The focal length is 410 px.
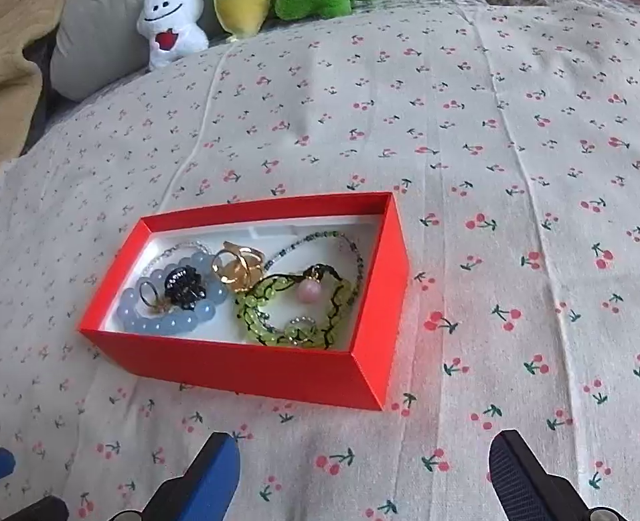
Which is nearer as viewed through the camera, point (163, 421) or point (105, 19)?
point (163, 421)

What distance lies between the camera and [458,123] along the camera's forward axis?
31.7cm

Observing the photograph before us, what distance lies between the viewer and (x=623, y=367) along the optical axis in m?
0.156

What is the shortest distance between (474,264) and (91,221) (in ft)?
1.208

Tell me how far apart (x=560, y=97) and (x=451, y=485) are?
33.5cm

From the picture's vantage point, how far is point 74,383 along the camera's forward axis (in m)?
0.257

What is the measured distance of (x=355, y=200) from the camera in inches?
8.28

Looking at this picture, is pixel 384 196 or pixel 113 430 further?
pixel 113 430

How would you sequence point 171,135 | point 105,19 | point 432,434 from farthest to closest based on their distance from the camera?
1. point 105,19
2. point 171,135
3. point 432,434

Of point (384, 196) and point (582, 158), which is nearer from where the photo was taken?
point (384, 196)

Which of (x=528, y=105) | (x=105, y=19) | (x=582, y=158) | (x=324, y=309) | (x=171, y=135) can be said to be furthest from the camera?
(x=105, y=19)

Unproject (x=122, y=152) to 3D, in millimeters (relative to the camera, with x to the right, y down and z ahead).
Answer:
(-241, -139, 454)

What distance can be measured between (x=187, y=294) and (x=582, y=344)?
210mm

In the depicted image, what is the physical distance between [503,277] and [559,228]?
0.053 meters

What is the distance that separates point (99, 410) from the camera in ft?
0.781

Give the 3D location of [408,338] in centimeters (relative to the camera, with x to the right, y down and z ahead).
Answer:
(4.6, 4.0, 20.7)

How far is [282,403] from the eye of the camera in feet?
0.667

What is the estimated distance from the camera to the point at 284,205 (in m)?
0.229

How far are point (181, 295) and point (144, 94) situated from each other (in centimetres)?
39.1

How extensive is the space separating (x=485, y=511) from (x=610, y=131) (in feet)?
0.983

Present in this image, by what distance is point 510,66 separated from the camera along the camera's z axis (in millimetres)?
334

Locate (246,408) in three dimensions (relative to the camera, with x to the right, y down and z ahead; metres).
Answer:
(-0.040, 0.077, 0.208)

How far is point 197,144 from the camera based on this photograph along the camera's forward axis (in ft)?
1.353
